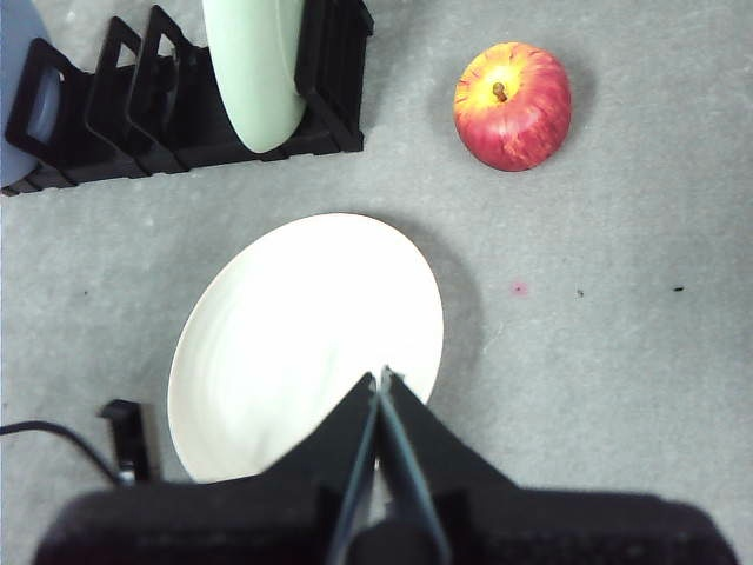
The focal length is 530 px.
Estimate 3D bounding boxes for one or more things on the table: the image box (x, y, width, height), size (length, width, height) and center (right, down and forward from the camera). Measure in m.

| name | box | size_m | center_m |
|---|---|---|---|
| red apple | [453, 42, 118, 129] | [0.065, 0.063, 0.066] | [0.088, -0.101, 0.335] |

